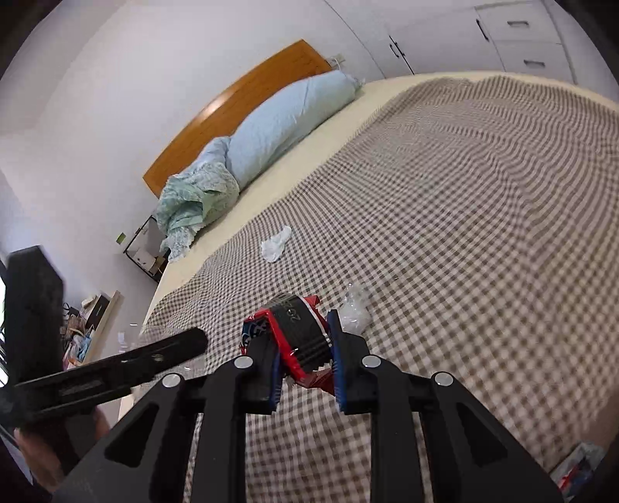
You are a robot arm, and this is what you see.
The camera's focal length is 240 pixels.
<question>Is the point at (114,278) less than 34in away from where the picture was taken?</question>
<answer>no</answer>
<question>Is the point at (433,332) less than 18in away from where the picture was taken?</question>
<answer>yes</answer>
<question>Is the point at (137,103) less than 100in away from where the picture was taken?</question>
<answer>yes</answer>
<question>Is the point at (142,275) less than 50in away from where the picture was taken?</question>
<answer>no</answer>
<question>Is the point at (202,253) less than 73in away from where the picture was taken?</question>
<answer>yes</answer>
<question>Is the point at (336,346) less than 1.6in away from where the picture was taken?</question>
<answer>no</answer>
